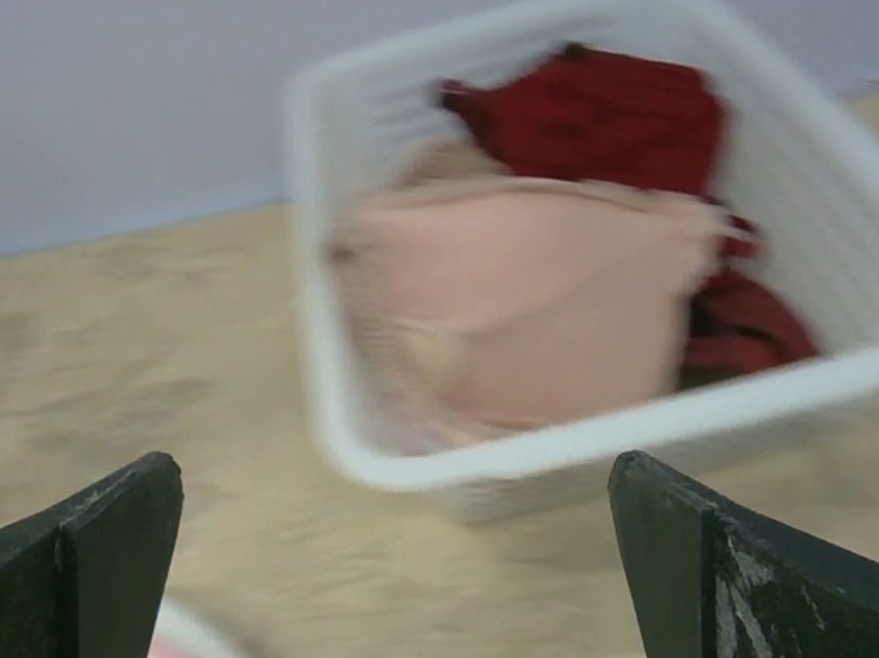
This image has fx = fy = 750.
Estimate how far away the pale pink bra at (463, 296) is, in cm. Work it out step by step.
Physical size ≈ 15.3 cm
Edge pixels: (337, 269), (682, 345)
Size in pixels = √((682 - 337)² + (345 - 269)²) = 353 px
Depth = focal length · physical size / size in pixels = 750 · 15.3 / 353 = 32.5 cm
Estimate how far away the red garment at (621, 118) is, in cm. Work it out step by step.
Physical size ≈ 16.2 cm
Edge pixels: (440, 97), (723, 130)
Size in pixels = √((723 - 440)² + (130 - 97)²) = 285 px
Depth = focal length · physical size / size in pixels = 750 · 16.2 / 285 = 42.6 cm
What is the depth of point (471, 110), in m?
0.443
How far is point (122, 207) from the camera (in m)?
0.615
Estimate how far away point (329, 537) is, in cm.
38.0
